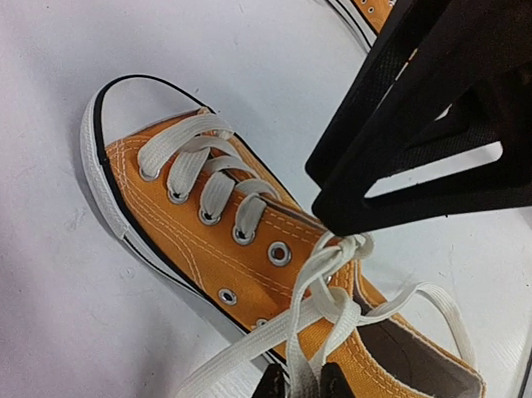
The shoe seen at (185, 194) is positioned to the gripper's left.
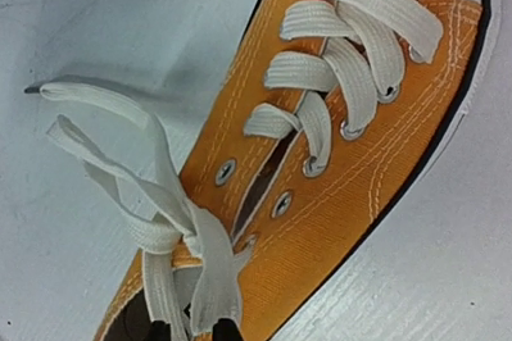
The shoe seen at (354, 73) is positioned to the gripper's right.
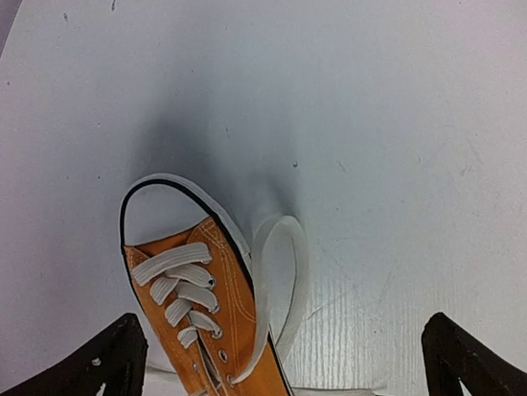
The shoe seen at (192, 266) is positioned to the gripper's left.
